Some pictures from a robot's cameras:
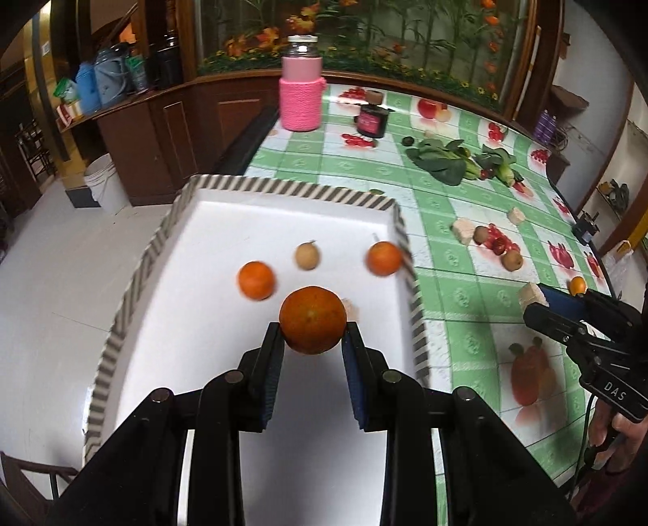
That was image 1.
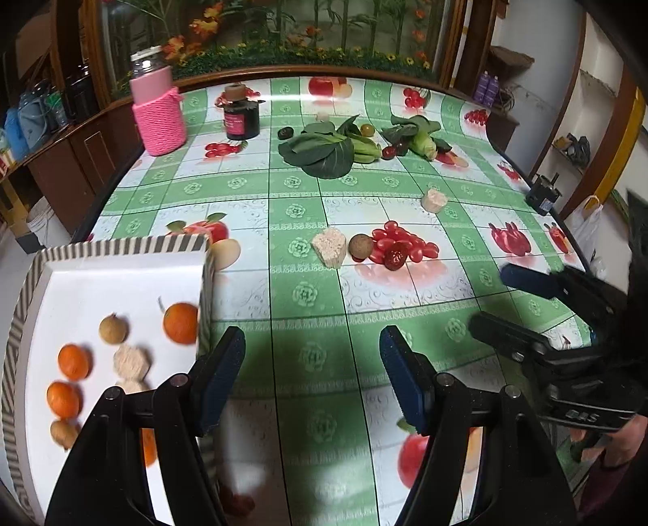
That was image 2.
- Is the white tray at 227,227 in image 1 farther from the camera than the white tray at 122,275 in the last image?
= yes
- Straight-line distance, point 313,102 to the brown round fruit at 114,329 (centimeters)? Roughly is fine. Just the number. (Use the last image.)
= 51
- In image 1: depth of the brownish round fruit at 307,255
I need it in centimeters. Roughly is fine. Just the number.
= 21
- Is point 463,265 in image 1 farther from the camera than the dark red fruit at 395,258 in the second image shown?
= yes
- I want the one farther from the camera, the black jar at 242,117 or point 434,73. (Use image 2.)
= point 434,73
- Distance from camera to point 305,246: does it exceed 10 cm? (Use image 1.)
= yes
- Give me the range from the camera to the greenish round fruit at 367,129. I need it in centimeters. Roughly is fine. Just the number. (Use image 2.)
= 38
